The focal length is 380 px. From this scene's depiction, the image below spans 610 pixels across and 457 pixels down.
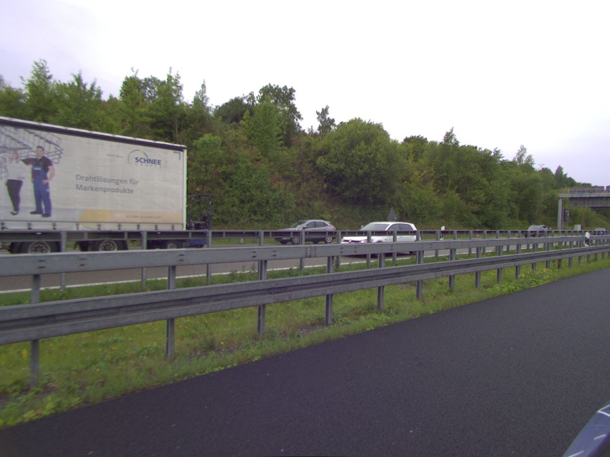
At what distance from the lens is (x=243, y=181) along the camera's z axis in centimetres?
3154

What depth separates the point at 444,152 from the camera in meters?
61.2

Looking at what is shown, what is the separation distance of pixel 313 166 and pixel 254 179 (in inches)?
557

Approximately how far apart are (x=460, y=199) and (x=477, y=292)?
45672mm

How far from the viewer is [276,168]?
35873 mm

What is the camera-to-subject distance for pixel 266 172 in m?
32.8

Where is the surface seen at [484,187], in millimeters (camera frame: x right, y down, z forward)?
(26762, -5833, 56259)

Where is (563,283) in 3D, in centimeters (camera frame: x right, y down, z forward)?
(673, 137, 984)

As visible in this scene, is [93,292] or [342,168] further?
[342,168]

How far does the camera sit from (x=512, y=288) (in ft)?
29.8

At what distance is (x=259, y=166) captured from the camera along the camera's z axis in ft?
110

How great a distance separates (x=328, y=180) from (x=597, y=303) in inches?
1415

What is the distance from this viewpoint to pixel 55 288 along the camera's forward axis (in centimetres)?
697

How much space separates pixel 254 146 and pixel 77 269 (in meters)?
32.1

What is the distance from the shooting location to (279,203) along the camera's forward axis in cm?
3362

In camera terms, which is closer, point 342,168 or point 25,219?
point 25,219

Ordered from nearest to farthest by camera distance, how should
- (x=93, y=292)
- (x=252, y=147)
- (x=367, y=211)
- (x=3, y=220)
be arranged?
1. (x=93, y=292)
2. (x=3, y=220)
3. (x=252, y=147)
4. (x=367, y=211)

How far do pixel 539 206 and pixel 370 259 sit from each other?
7954cm

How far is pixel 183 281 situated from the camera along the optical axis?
7.90 m

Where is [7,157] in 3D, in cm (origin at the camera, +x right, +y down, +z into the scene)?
(-822, -190, 1045)

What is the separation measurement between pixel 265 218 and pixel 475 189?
35.8 meters

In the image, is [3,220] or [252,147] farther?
[252,147]

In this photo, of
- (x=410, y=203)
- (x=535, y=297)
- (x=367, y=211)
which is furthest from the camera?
(x=410, y=203)
